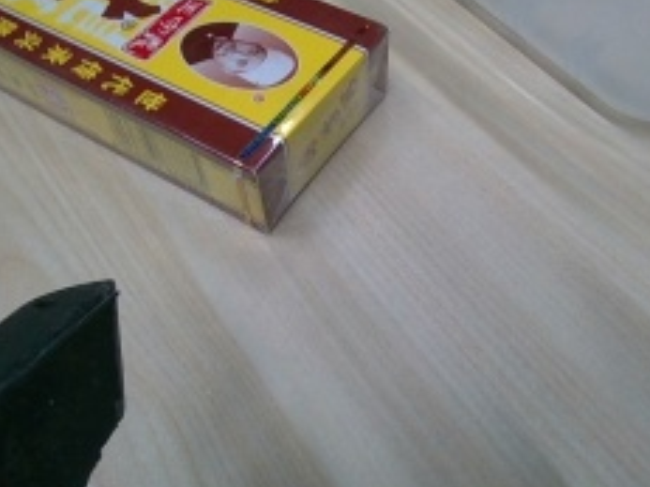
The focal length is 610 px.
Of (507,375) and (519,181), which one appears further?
(519,181)

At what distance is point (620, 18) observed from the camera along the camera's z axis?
0.14 meters

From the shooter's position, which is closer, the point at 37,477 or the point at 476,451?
the point at 37,477

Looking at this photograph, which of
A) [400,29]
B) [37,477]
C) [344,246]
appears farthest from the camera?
[400,29]

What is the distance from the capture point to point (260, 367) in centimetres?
13.6

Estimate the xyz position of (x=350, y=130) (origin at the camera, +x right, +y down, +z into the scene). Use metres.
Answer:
(0.007, -0.031, 0.168)

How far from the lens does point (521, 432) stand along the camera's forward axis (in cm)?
12.5

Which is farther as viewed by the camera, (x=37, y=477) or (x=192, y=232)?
(x=192, y=232)

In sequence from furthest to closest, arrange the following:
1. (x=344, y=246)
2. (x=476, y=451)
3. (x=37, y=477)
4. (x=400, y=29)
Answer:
(x=400, y=29) → (x=344, y=246) → (x=476, y=451) → (x=37, y=477)

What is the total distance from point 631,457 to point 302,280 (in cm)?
8.0

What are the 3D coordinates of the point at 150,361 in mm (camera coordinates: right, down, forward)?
(-39, 27, 138)

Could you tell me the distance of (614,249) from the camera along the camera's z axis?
0.15 metres

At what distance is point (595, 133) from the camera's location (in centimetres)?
16.8

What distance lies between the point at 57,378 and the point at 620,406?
0.11 meters

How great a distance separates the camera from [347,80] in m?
0.15

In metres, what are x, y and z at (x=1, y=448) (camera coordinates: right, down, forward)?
(-0.032, 0.021, 0.061)

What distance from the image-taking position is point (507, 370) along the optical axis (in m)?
0.13

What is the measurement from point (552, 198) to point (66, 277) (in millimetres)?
124

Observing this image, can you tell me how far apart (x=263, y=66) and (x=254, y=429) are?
8.7cm

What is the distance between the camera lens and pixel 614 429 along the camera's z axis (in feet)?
0.41

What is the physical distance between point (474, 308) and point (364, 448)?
0.136ft

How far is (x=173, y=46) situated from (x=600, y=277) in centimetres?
12.1

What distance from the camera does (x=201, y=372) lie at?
0.14 m
